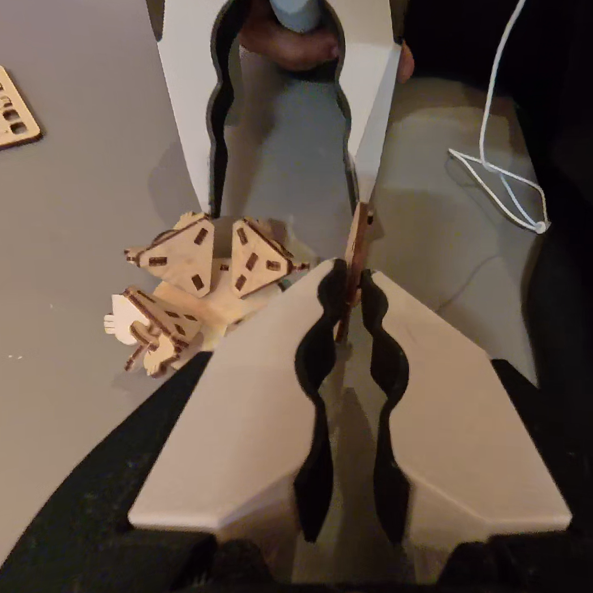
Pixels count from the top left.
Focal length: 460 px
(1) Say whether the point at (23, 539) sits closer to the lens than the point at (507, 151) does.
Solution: yes
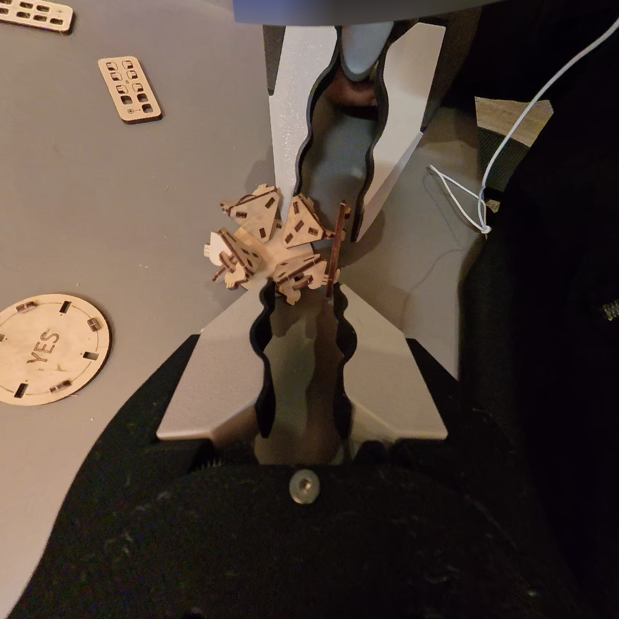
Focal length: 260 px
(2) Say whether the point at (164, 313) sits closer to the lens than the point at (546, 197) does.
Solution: yes
